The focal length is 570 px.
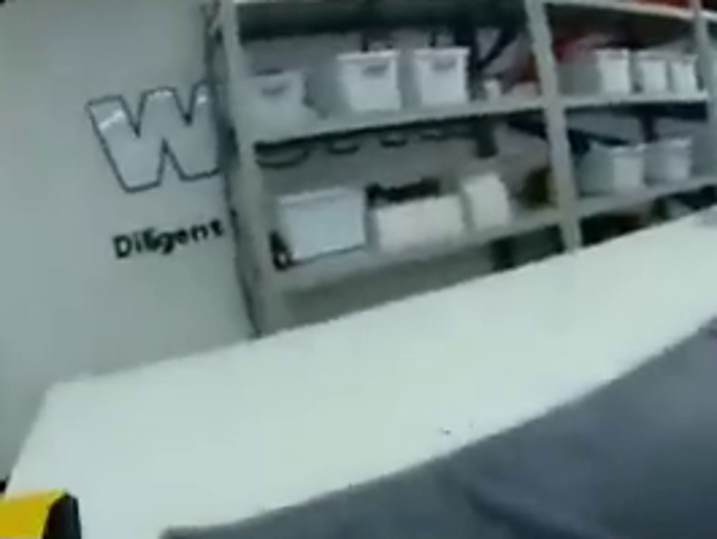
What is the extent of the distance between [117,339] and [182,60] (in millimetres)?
1348

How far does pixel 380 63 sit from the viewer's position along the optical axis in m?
2.22

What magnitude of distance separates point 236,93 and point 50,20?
117.3cm

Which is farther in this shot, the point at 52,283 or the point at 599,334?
the point at 52,283

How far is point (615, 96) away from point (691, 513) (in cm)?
296.6

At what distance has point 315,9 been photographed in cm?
228.9

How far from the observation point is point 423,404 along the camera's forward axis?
0.64 metres

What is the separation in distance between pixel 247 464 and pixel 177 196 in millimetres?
2219

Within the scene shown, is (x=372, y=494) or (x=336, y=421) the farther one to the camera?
(x=336, y=421)

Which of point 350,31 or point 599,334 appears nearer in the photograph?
point 599,334

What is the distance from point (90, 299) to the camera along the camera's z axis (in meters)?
2.43

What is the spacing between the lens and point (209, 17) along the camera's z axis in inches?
100.12

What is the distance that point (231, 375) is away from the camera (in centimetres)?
88.9

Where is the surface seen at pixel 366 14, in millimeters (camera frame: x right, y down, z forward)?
(24, -1199, 2527)

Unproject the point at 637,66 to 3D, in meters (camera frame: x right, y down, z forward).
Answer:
(1.610, -1.180, 2.906)

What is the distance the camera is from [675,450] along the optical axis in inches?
16.12

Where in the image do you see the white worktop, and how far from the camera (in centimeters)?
[342,402], 69.8 centimeters

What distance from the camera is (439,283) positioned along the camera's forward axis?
3.06 meters
